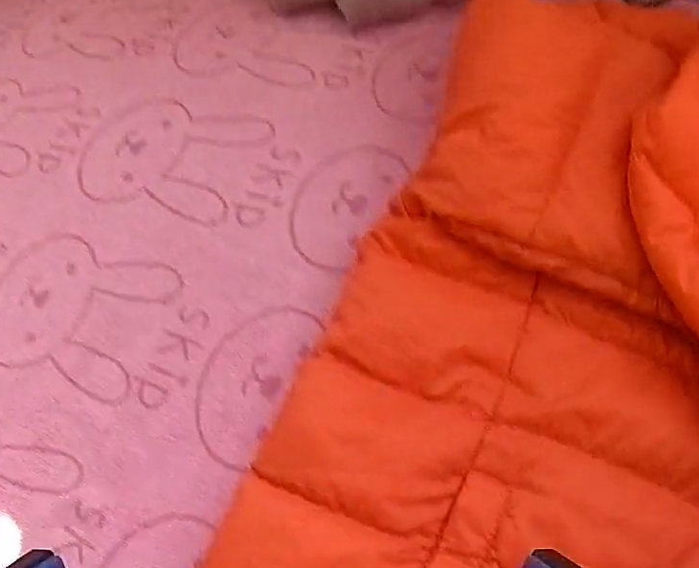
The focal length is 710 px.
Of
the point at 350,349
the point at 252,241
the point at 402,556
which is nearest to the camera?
the point at 402,556

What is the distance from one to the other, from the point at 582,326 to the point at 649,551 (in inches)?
3.78

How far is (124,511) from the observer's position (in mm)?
280

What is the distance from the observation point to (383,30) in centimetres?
41.3

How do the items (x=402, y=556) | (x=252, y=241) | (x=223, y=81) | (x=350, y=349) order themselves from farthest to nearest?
1. (x=223, y=81)
2. (x=252, y=241)
3. (x=350, y=349)
4. (x=402, y=556)

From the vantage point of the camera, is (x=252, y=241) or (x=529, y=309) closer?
(x=529, y=309)

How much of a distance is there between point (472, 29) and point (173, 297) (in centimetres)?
19.1

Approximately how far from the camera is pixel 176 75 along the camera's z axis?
16.03 inches

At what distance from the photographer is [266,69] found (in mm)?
403

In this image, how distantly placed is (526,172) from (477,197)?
2.4cm

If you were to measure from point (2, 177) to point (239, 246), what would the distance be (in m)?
0.160

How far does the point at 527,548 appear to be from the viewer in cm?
23.9

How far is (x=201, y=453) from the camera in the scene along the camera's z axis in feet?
0.956

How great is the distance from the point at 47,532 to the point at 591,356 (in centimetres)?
24.2

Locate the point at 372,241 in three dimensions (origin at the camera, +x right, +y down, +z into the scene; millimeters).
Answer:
(10, -18, 307)

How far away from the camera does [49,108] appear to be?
0.404 m

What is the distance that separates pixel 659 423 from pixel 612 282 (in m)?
0.060

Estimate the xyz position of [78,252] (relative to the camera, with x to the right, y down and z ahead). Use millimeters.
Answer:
(-137, -19, 348)

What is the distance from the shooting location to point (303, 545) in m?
0.244

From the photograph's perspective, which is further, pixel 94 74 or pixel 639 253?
pixel 94 74

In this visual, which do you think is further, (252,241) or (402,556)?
(252,241)

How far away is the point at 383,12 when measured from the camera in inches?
16.07

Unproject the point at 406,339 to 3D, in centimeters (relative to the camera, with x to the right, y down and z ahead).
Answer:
(2.3, 2.2, 28.2)
